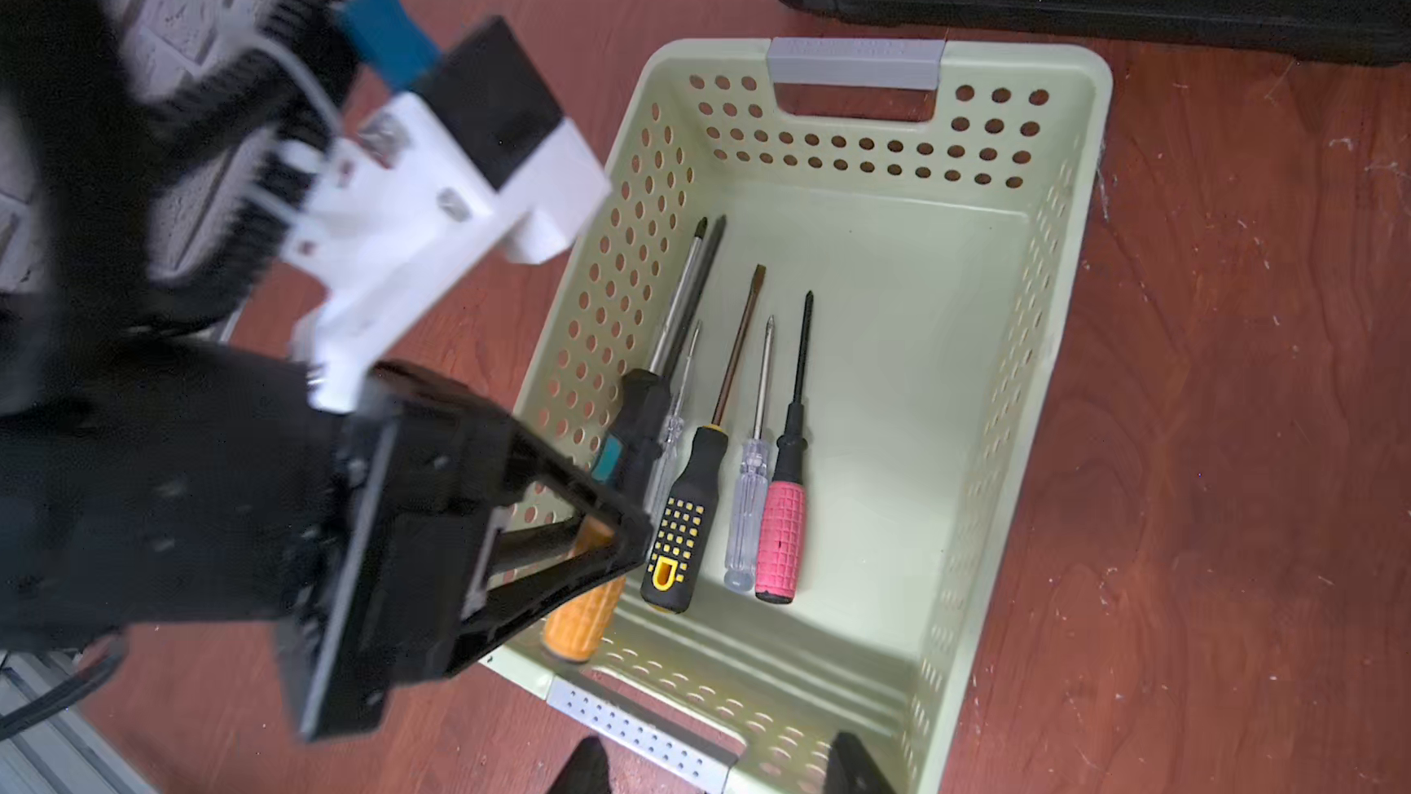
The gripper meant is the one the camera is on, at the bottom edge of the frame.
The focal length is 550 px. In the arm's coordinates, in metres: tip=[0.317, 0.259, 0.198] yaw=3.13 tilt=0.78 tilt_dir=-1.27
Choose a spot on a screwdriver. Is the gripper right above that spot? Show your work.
Screwdriver: at (696, 490)
Going straight down, the gripper lands at: (841, 675)
Offset right in the picture ≈ -0.070 m
Offset up in the picture ≈ 0.085 m
Picture right, in the arm's axes = (cos(yaw), sin(yaw)) = (cos(3.13), sin(3.13)) = (-1.000, 0.012)
Picture up, in the arm's axes = (-sin(yaw), cos(yaw)) = (-0.012, -1.000)
Move = offset right × picture right + offset up × picture up = -0.070 × (-1.000, 0.012) + 0.085 × (-0.012, -1.000) = (0.069, -0.086) m
New position = tip + move = (0.317, 0.259) + (0.069, -0.086) = (0.386, 0.173) m
Distance to move = √(0.069² + (-0.086)²) = 0.110 m
Lined up (within 0.02 m)? 0.110 ≥ 0.02, so no
